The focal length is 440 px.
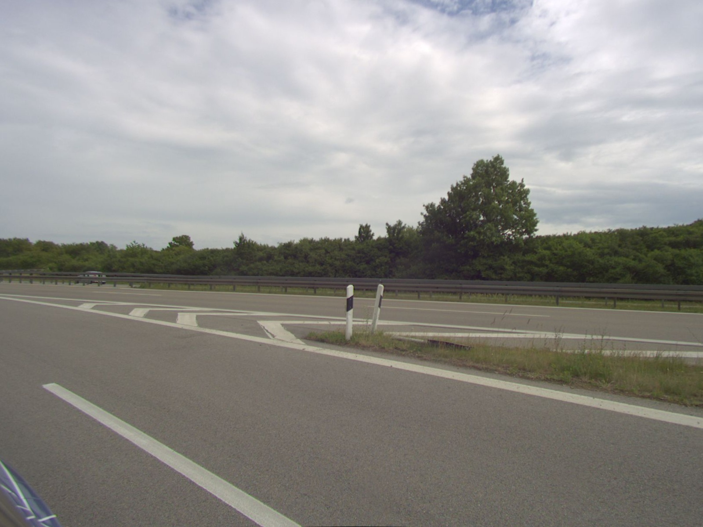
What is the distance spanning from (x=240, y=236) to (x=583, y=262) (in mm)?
37054

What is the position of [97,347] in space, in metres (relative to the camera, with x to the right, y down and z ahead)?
(-4.67, 1.50, 8.17)

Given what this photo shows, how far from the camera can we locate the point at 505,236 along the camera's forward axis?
130 feet

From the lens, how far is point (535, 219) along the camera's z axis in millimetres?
39885

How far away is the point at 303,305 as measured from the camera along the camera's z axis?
16.6m

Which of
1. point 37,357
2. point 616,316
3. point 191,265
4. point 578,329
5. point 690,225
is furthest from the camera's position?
point 191,265

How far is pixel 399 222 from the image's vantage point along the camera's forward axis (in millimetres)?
46455

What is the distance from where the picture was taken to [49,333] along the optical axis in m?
9.74

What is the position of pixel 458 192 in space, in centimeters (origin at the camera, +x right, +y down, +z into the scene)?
(986, -637, 4000)

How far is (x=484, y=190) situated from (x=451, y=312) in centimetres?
2721

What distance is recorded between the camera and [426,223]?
146ft

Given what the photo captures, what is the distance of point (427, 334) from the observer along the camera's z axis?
9164 mm

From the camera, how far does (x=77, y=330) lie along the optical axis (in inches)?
411

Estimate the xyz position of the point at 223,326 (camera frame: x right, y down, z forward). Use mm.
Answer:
(-3105, 1493, 10704)

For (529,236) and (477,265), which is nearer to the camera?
(477,265)

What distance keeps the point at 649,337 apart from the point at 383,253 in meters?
35.7

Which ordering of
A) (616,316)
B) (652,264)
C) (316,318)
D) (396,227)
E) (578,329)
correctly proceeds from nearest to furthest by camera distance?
1. (578,329)
2. (316,318)
3. (616,316)
4. (652,264)
5. (396,227)

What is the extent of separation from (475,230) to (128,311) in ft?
99.2

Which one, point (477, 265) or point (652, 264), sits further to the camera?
point (477, 265)

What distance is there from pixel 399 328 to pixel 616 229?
33.9 meters

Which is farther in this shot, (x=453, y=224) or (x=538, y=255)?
(x=453, y=224)

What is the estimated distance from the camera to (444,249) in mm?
41847

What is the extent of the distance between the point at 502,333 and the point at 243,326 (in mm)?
5907
